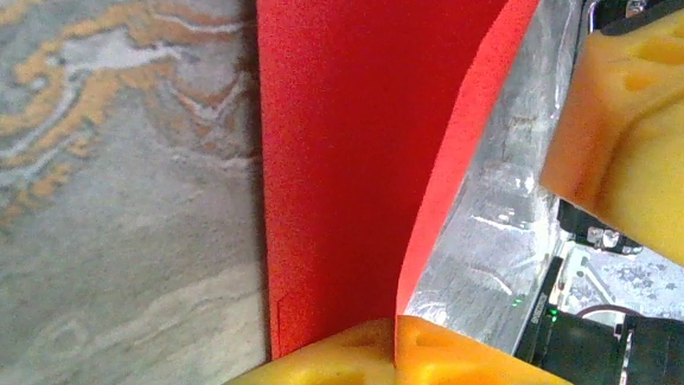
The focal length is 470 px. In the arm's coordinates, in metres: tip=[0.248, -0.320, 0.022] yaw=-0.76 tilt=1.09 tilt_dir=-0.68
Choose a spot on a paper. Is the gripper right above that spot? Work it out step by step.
Paper: pixel (344, 97)
Where the gripper would land: (349, 328)
Offset right in the picture ≈ -0.014 m
Offset up in the picture ≈ 0.052 m
Picture right, in the arm's axes = (cos(yaw), sin(yaw)) = (cos(-0.76), sin(-0.76)) = (0.725, -0.689)
Picture up, in the arm's axes = (-sin(yaw), cos(yaw)) = (0.689, 0.725)
Move = offset right * picture right + offset up * picture up = -0.014 * (0.725, -0.689) + 0.052 * (0.689, 0.725) = (0.026, 0.047) m
Target = tip + move = (0.248, -0.320) + (0.026, 0.047) = (0.274, -0.273) m
Length of the move = sqrt(0.026^2 + 0.047^2) = 0.054 m
Lined up (within 0.02 m)? 0.054 >= 0.02, so no
